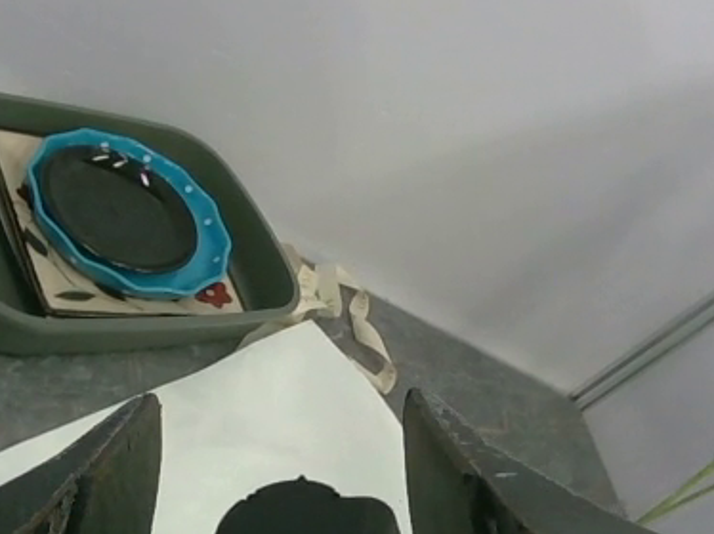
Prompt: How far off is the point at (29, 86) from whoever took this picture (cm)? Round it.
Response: Estimated at 76 centimeters.

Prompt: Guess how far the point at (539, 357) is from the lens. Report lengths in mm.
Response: Around 1151 millimeters.

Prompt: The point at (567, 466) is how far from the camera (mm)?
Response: Its depth is about 1014 millimeters.

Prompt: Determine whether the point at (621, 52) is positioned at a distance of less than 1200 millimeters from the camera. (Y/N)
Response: Y

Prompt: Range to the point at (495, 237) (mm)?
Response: Depth: 984 millimeters.

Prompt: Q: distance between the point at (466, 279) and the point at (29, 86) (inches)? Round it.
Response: Roughly 23 inches in a straight line.

